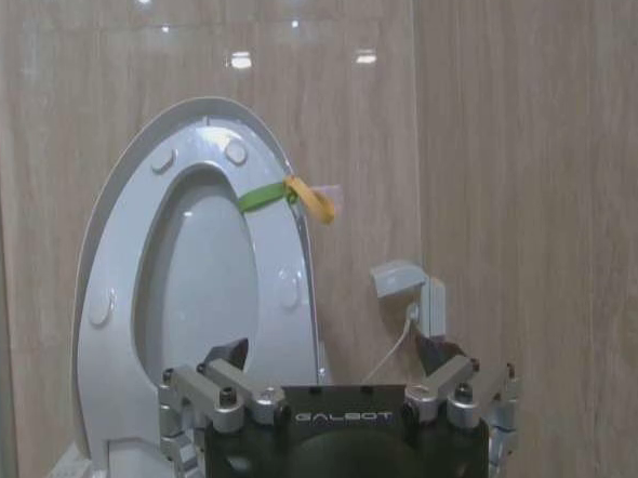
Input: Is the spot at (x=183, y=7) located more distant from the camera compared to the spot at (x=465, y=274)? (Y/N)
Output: Y
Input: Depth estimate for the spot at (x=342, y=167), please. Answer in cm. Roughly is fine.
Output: 92
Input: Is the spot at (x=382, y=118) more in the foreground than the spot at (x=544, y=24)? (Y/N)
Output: N
